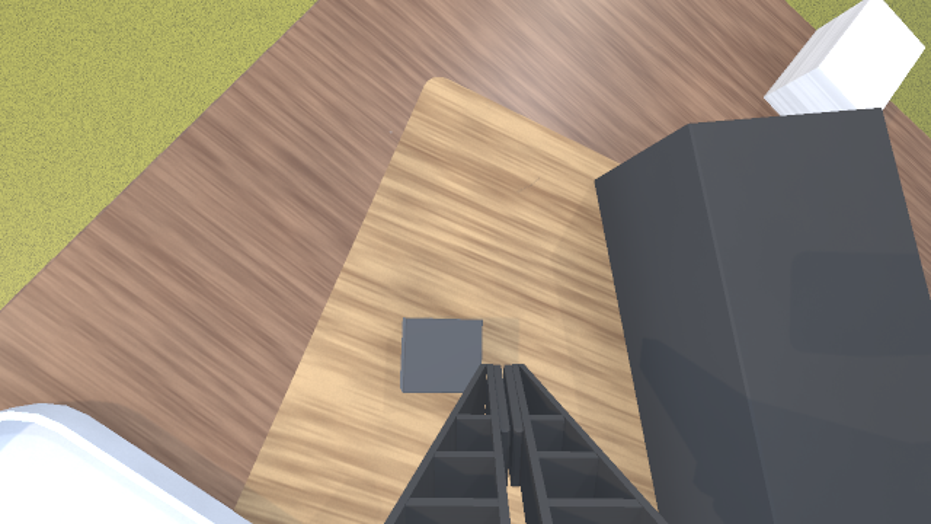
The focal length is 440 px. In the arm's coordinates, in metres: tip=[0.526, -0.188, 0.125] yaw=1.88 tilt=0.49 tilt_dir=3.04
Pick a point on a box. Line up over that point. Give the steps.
Box: at (774, 320)
Where the gripper would land: (453, 362)
Offset right in the image: about 0.106 m
Offset up in the image: about 0.017 m
Image right, in the arm's axes = (cos(yaw), sin(yaw)) = (cos(1.88), sin(1.88)) = (-0.304, 0.953)
Image up, in the arm's axes = (-sin(yaw), cos(yaw)) = (-0.953, -0.304)
Move = offset right * image right + offset up * image up = 0.106 * (-0.304, 0.953) + 0.017 * (-0.953, -0.304) = (-0.048, 0.096) m
Goal = tip + move = (0.526, -0.188) + (-0.048, 0.096) = (0.478, -0.092) m
Length of the move = sqrt((-0.048)^2 + 0.096^2) = 0.107 m
Lined up before moving (within 0.02 m)? 0.107 >= 0.02, so no
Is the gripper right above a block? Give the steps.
Block: at (440, 354)
Where the gripper would land: (453, 362)
Offset right in the image: about -0.005 m
Offset up in the image: about 0.003 m
Image right, in the arm's axes = (cos(yaw), sin(yaw)) = (cos(1.88), sin(1.88)) = (-0.304, 0.953)
Image up, in the arm's axes = (-sin(yaw), cos(yaw)) = (-0.953, -0.304)
Move = offset right * image right + offset up * image up = -0.005 * (-0.304, 0.953) + 0.003 * (-0.953, -0.304) = (-0.001, -0.006) m
Goal = tip + move = (0.526, -0.188) + (-0.001, -0.006) = (0.525, -0.194) m
Length of the move = sqrt((-0.001)^2 + (-0.006)^2) = 0.006 m
Lined up (within 0.02 m)? 0.006 < 0.02, so yes
